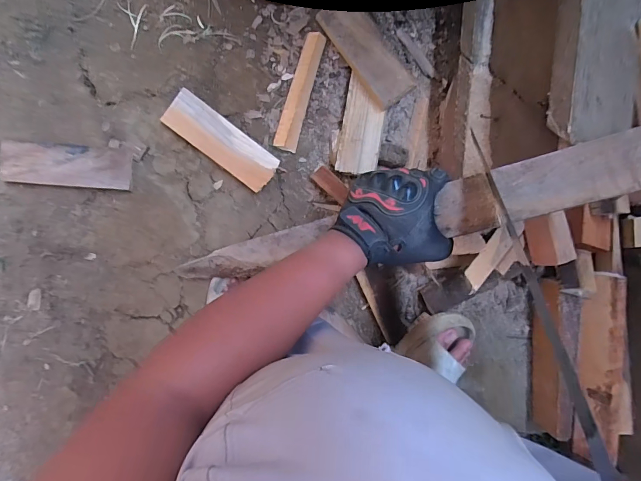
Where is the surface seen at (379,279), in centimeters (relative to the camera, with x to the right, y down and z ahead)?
(9.5, 6.2, 60.2)

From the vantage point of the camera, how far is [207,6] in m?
0.563

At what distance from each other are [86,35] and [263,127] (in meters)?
0.288

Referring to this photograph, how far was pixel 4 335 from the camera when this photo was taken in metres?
0.568

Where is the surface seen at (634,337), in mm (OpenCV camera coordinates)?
(482, 149, 578)

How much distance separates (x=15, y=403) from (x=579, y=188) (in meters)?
0.811

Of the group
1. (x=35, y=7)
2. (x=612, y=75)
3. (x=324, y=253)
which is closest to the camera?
(x=324, y=253)

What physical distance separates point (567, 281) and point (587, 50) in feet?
1.060

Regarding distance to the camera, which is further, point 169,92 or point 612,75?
point 169,92

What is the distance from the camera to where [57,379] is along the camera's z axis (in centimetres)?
57.4

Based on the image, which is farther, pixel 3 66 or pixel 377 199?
pixel 3 66

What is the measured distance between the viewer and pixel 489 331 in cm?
64.1

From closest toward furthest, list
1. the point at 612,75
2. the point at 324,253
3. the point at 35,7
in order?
the point at 324,253 → the point at 612,75 → the point at 35,7

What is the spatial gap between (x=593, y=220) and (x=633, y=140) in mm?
235

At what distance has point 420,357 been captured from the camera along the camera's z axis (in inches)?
21.05

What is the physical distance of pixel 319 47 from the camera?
0.568 meters

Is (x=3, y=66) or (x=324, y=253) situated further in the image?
(x=3, y=66)

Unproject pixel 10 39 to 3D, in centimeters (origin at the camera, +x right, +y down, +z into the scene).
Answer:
(-45.0, -29.1, 54.7)

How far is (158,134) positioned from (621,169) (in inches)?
22.81

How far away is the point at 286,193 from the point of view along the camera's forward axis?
0.591m

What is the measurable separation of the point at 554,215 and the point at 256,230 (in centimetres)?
43.8

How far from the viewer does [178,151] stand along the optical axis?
1.877 ft

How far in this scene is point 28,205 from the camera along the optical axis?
1.827 ft
